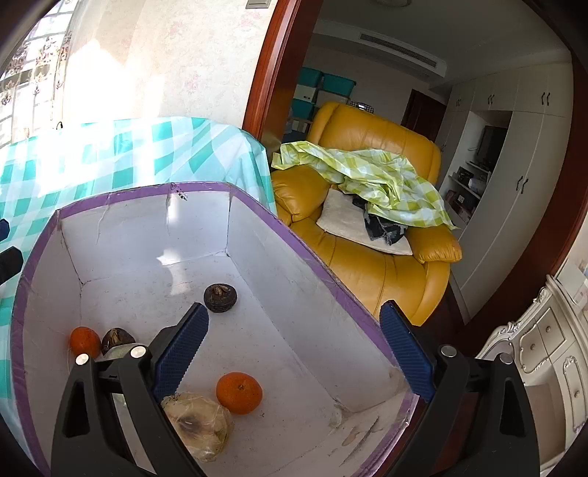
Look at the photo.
[request] Quick one: depth of the wrapped fruit seen at column 198, row 425, in metres?
[reply] 0.119 meters
[request] How do the purple box seen at column 323, row 267 and the point at column 308, row 159 compare, which is closer to the camera?
[reply] the purple box seen at column 323, row 267
[request] Estimate depth: the point at column 394, row 312. (Unit: metres)
[reply] 0.094 meters
